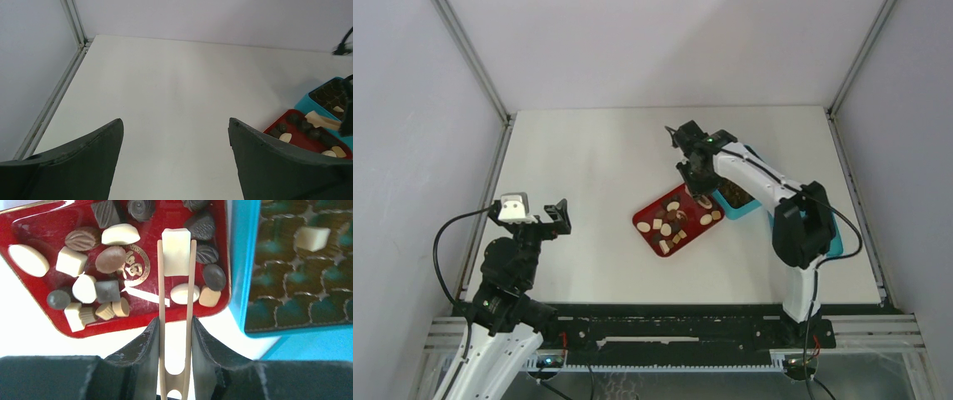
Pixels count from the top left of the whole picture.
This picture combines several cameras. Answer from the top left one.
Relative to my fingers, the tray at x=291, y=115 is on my right.
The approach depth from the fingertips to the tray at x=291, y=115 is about 192 millimetres.
